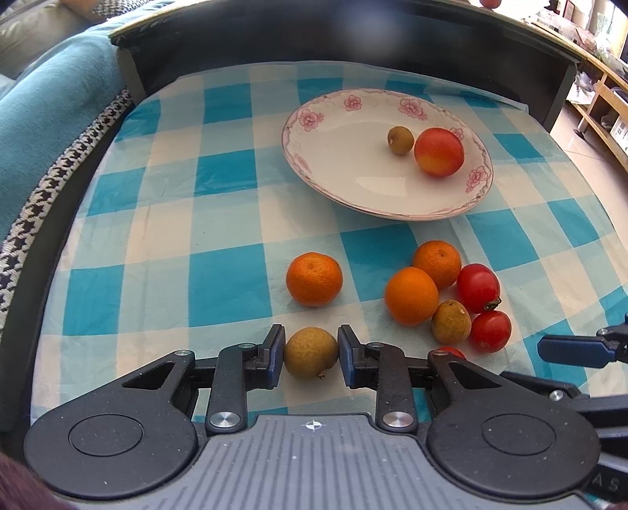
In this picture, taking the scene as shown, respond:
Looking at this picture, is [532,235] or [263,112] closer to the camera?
[532,235]

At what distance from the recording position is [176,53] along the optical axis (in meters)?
0.25

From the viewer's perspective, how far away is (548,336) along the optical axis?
0.460 ft

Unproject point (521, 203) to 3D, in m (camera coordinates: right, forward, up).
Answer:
(0.206, 0.232, 0.062)

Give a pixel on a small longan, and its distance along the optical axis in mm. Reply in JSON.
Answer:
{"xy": [400, 140], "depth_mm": 240}

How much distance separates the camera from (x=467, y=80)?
12.00 inches

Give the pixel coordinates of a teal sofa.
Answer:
(47, 118)

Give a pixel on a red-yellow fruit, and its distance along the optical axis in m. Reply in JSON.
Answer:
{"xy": [439, 152], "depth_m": 0.214}

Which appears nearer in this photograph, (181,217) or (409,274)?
(409,274)

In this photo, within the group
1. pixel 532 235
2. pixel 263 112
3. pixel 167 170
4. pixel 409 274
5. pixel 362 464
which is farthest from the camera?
pixel 263 112

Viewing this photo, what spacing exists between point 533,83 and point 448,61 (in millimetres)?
164

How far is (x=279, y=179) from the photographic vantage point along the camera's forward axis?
0.25 m

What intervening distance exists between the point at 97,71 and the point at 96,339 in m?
0.33

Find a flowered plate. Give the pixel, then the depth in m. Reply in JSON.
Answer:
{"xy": [334, 165], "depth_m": 0.244}

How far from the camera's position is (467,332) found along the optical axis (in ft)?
0.52

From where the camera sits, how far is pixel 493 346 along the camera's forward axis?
155mm

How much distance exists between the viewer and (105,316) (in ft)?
0.57

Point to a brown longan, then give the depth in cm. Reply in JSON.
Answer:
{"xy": [311, 352], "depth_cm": 13.8}

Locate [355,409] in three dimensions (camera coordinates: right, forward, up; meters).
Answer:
(0.025, 0.154, -0.083)

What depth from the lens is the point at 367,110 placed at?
0.28 meters

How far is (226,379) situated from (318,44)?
0.35 meters

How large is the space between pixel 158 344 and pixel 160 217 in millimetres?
109
